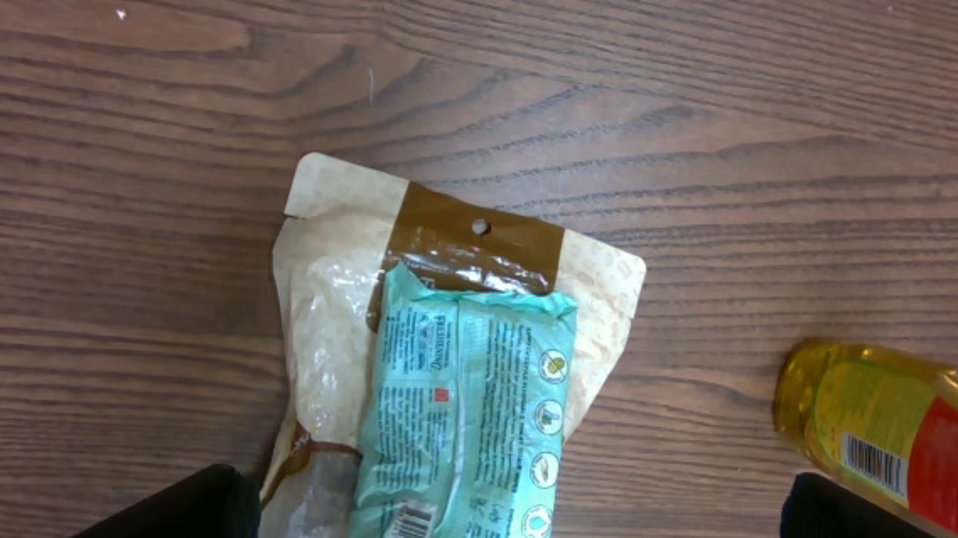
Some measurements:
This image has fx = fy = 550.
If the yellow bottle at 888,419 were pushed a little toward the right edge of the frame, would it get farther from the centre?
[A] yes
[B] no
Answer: A
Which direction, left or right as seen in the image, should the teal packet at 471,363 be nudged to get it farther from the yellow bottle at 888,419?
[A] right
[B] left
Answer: B
